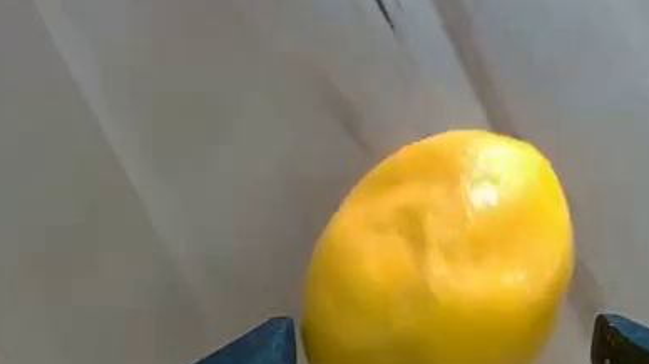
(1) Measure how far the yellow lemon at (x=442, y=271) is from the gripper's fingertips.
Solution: Roughly 0.7 in.
